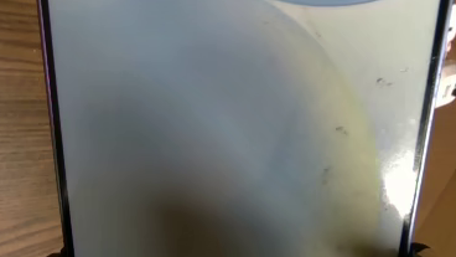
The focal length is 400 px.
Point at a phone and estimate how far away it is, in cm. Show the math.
Pixel: (243, 24)
Edges: (52, 134), (428, 134)
Size in the image = 428 - 52 = 376 px
Real size ≈ 7.2 cm
Depth = focal length * real size / size in the image = 400 * 7.2 / 376 = 7.7 cm
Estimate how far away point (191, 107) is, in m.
0.075
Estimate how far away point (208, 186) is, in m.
0.080
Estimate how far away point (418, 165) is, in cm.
8.0
